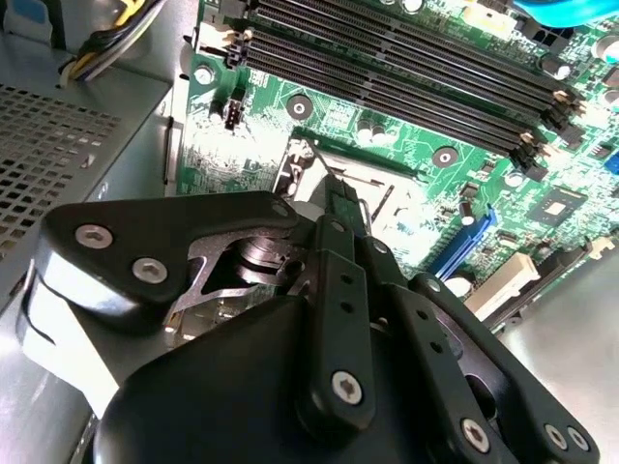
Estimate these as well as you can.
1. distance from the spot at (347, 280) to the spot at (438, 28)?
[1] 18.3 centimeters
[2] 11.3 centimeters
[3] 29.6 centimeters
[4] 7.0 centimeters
[2] 11.3 centimeters
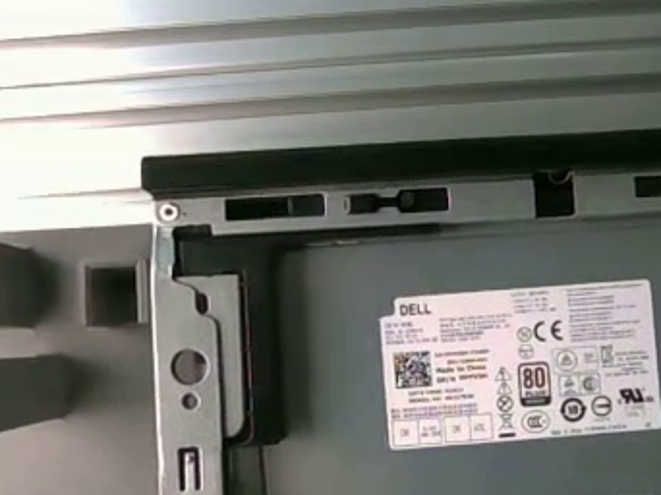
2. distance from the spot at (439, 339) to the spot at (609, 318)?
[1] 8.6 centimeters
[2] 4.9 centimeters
[2] 4.9 centimeters
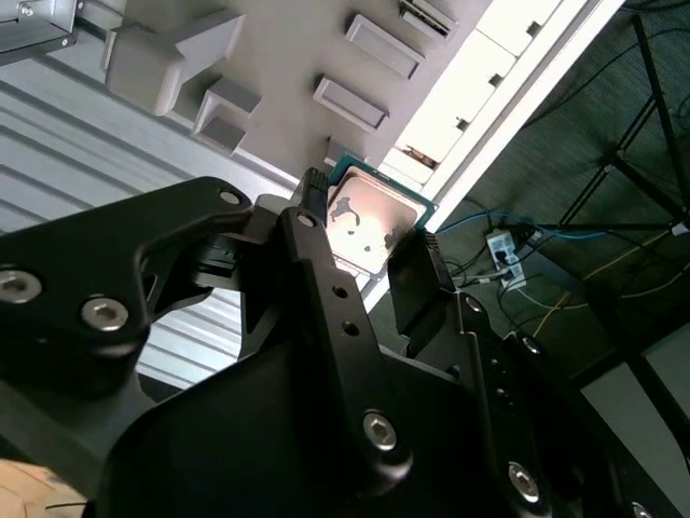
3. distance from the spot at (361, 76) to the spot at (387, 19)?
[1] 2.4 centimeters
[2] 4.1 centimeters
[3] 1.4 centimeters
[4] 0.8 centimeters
[2] 4.1 centimeters
